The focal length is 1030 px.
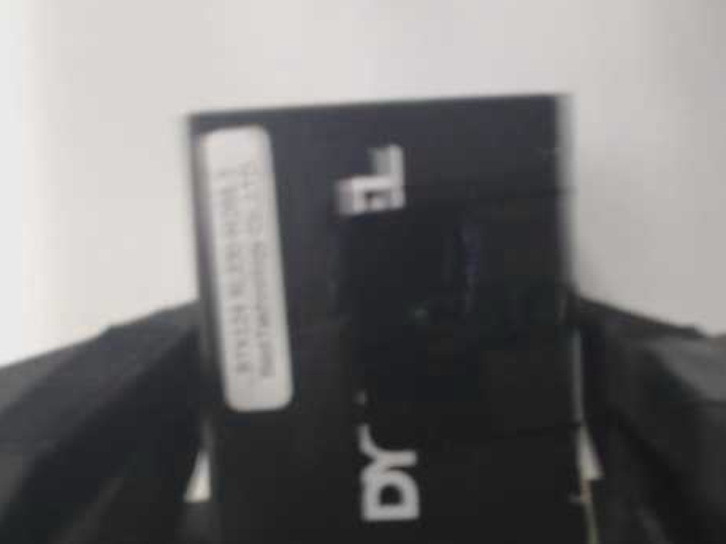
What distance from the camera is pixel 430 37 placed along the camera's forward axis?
7.13 inches

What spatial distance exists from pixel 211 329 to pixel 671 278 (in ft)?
0.29

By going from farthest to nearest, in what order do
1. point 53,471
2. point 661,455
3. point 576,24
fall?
point 576,24, point 661,455, point 53,471

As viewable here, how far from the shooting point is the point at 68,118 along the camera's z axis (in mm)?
184

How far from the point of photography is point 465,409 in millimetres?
129

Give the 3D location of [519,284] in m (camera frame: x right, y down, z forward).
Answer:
(0.019, 0.002, 0.128)

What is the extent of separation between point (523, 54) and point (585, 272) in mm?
40

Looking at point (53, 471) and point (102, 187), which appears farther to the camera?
point (102, 187)

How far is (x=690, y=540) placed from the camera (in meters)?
0.12

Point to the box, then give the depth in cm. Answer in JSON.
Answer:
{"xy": [384, 338], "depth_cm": 12.9}

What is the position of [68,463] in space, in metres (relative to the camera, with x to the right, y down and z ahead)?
(-0.027, 0.017, 0.093)

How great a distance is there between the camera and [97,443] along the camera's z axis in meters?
0.10

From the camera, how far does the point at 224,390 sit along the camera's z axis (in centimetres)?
13.1

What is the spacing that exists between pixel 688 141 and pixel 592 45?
0.02 m

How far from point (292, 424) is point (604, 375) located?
4.3 cm

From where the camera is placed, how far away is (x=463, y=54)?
0.18 m

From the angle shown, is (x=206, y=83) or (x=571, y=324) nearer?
(x=571, y=324)

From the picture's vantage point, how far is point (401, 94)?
0.18m
